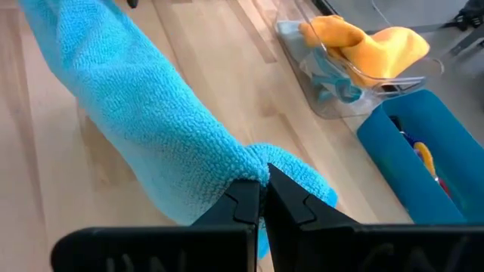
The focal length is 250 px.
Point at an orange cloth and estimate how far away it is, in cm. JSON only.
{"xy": [382, 53], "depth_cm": 32.1}
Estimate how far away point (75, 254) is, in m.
0.04
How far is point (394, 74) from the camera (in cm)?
35.3
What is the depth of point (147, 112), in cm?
11.8
